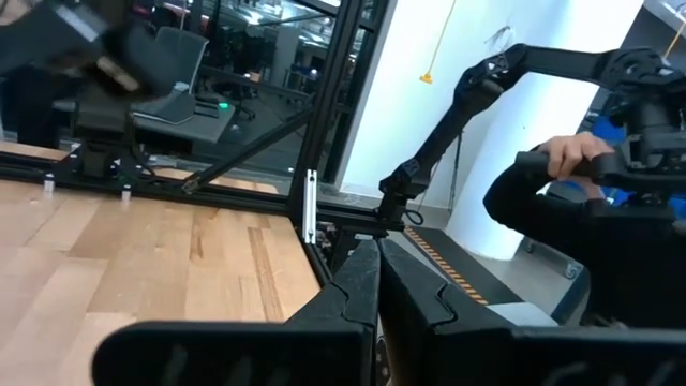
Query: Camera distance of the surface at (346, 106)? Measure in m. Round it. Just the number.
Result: 3.3
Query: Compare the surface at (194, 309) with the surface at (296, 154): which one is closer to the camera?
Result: surface at (194, 309)
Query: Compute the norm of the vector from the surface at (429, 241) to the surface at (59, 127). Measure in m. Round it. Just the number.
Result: 2.8
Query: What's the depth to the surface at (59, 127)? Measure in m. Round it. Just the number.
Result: 0.8
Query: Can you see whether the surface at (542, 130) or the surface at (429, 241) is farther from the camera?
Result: surface at (429, 241)
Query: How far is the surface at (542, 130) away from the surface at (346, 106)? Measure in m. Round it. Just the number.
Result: 1.7
